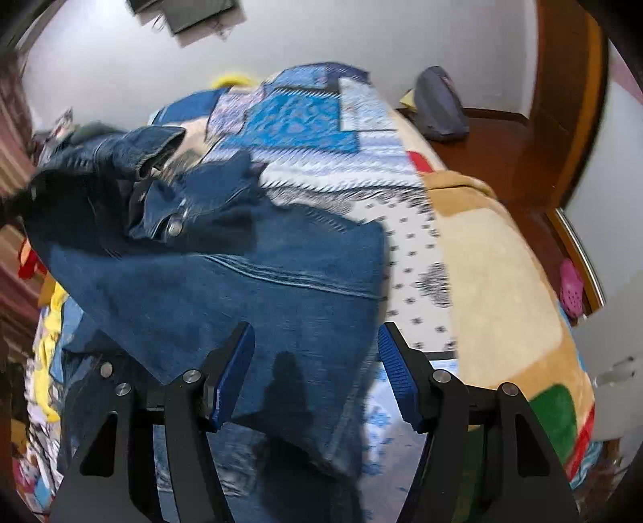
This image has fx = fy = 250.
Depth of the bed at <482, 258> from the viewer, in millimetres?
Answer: Depth: 213 millimetres.
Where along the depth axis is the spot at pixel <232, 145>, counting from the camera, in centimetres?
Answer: Its depth is about 39.0 centimetres.
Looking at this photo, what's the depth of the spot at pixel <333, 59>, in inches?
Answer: The spot at pixel <333, 59> sits about 40.9 inches away.
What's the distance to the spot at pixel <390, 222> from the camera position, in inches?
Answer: The depth is 10.3 inches.
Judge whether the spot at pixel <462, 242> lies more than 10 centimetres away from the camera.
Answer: Yes
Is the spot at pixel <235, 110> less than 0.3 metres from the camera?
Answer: No
